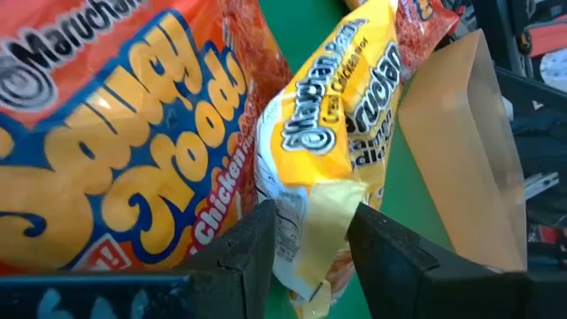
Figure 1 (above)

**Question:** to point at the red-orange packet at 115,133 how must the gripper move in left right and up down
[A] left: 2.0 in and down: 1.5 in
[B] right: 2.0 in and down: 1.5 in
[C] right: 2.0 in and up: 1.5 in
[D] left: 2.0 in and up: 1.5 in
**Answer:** [D] left: 2.0 in and up: 1.5 in

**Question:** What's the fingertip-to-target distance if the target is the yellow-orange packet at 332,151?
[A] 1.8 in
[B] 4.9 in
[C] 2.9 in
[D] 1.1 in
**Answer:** [D] 1.1 in

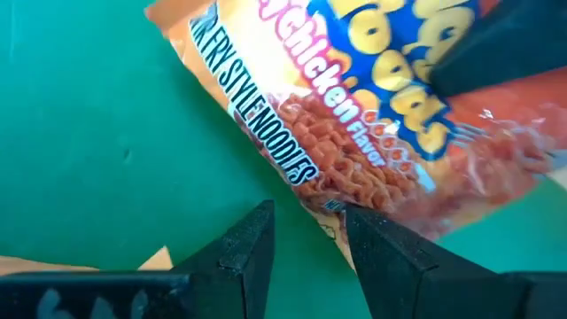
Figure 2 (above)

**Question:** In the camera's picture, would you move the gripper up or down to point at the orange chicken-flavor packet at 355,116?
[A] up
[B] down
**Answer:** [A] up

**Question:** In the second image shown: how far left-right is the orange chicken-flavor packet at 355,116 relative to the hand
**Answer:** Right: 0.5 in.

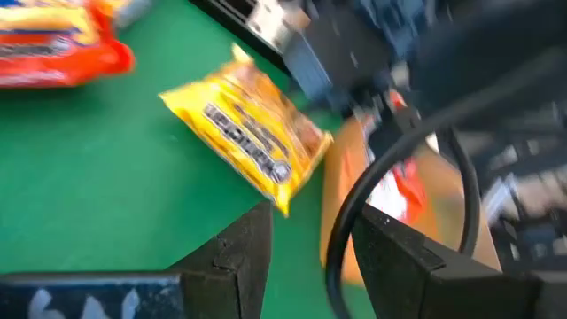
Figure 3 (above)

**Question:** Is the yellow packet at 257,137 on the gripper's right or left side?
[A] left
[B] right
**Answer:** [A] left

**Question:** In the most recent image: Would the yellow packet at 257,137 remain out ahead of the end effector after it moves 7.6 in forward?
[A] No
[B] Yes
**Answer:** [A] No

